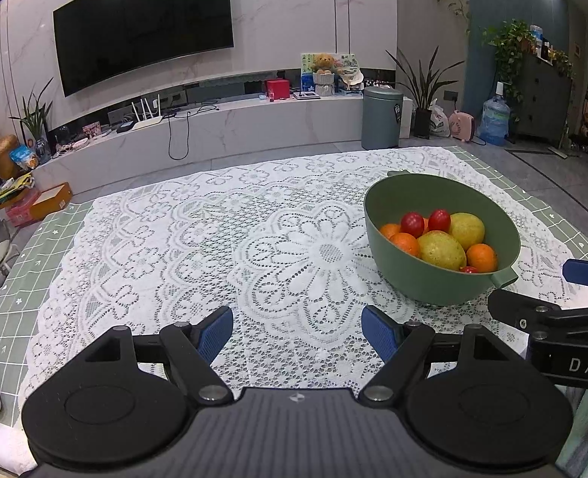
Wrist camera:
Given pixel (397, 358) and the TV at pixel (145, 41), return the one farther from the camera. the TV at pixel (145, 41)
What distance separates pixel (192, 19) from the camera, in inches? 49.2 inches
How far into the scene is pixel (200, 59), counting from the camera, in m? 1.504 meters
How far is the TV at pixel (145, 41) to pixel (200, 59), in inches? 16.2 inches
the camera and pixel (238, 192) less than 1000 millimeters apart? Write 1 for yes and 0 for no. 1
